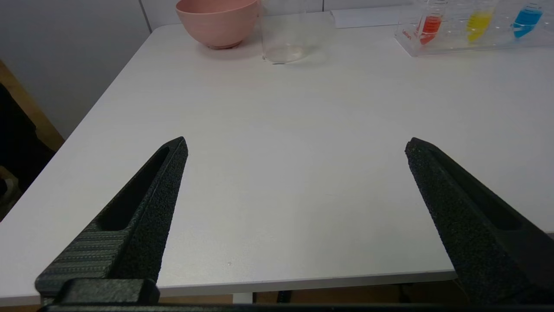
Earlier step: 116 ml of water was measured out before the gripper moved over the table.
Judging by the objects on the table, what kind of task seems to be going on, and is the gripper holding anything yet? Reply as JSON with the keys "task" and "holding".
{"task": "handling tubes of coloured liquid", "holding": "nothing"}
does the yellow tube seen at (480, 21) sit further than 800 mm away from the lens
no
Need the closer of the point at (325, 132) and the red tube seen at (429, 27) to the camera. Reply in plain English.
It's the point at (325, 132).
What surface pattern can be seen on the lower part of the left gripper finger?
Fine parallel ridges
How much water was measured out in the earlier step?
In the earlier step, 116 ml of water was measured out.
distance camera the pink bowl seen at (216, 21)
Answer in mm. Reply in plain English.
I'd estimate 444 mm.
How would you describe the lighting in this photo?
The lighting is rather dim, with the corners of the scene in shadow.
